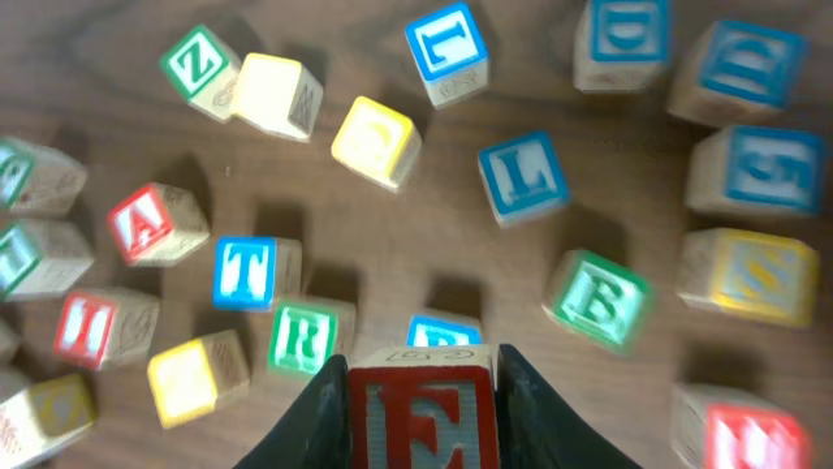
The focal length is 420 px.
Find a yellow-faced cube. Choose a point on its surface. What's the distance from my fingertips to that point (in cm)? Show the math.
Where the fingertips would meet: at (411, 387), depth ~ 9.5 cm
Yellow-faced cube: at (378, 143), depth ~ 19.0 cm
Forward = object depth - fingertip depth = 19.0 - 9.5 = 9.5 cm
Right of the fingertips ~ -1.5 cm
Down from the fingertips ~ -7.5 cm
Straight-line distance = sqrt(forward**2 + right**2 + down**2) = sqrt(9.5**2 + (-1.5)**2 + (-7.5)**2) = 12.2 cm
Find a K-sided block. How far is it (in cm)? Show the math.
Position in the image: (198, 373)
Edges: (187, 343), (210, 412)
Span in pixels = sqrt((210 - 187)**2 + (412 - 343)**2) = 73 px
Actual span ~ 3.4 cm
Distance = focal length * actual span / span in pixels = 420 * 3.4 / 73 = 19.6 cm
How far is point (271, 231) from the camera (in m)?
0.228
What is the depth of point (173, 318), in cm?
23.3
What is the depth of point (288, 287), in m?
0.206
